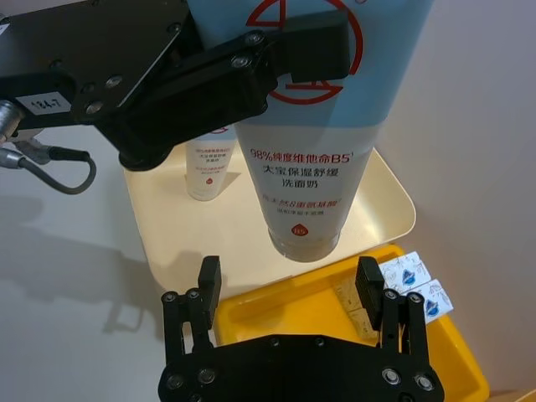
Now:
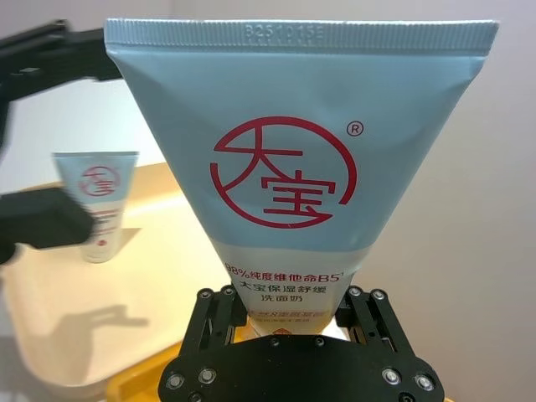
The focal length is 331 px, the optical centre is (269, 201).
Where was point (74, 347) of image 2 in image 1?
[182, 273]
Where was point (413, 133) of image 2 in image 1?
moved
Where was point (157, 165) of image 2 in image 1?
hidden
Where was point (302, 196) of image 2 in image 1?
moved
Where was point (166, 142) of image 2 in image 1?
moved
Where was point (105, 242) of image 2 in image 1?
[211, 181]
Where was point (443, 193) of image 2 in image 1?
out of view
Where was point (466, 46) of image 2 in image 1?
moved
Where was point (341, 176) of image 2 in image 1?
moved
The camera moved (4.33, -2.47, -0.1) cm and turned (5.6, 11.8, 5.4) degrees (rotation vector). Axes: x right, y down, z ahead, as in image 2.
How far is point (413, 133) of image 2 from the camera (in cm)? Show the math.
Match in image 1: it moved, so can't triangulate
Estimated depth ≈ 7.2 cm
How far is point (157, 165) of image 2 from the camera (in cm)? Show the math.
Match in image 1: hidden, so can't triangulate
Estimated depth ≈ 48.1 cm
